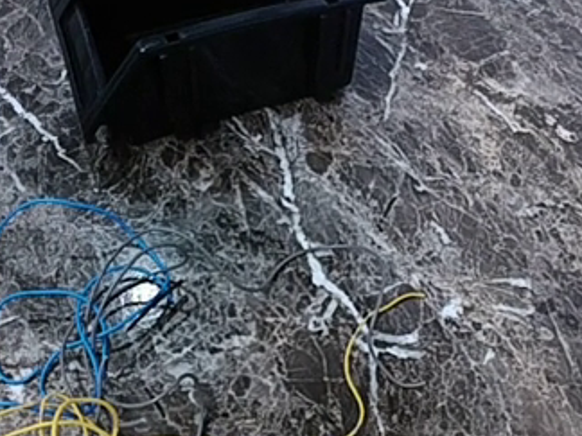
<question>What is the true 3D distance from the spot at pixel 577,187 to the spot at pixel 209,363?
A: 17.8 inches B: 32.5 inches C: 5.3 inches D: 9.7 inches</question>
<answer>D</answer>
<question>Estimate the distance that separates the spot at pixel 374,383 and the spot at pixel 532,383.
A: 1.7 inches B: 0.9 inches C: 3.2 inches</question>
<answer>C</answer>
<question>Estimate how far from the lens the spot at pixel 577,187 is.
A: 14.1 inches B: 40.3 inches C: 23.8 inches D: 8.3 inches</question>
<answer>A</answer>
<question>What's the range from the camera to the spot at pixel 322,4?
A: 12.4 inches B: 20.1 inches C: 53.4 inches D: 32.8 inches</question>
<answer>A</answer>
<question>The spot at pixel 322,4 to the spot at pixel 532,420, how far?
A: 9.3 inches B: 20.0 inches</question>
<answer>A</answer>
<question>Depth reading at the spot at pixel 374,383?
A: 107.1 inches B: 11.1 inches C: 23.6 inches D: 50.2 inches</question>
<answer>B</answer>
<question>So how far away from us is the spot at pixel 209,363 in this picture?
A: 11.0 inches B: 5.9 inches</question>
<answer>A</answer>
